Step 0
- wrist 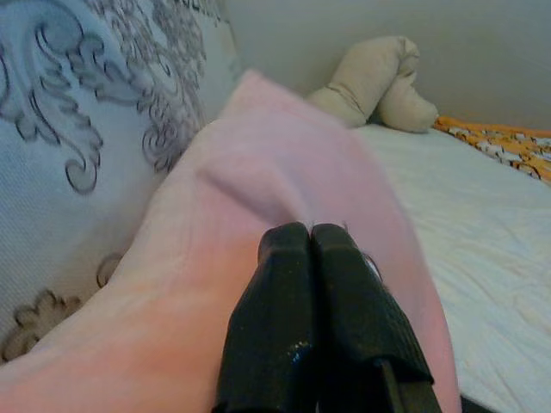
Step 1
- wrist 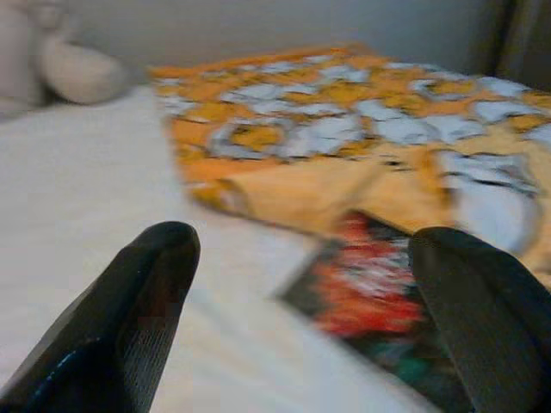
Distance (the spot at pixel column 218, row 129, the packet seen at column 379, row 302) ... 19.5 inches
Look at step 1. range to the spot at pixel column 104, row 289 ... 2.5 inches
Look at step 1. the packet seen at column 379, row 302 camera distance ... 12.2 inches
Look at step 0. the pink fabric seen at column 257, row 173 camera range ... 5.8 inches
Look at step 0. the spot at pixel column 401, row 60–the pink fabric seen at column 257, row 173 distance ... 46.4 inches
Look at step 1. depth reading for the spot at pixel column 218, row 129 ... 27.2 inches
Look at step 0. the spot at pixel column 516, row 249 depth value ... 21.7 inches
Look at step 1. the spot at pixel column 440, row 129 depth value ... 24.4 inches
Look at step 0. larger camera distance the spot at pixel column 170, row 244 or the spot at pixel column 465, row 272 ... The spot at pixel column 465, row 272
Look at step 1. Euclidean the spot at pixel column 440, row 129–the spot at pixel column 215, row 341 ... 20.8 inches
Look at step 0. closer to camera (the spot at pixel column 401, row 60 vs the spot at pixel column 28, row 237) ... The spot at pixel column 28, row 237
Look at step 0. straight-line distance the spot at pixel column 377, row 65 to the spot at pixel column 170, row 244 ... 45.8 inches
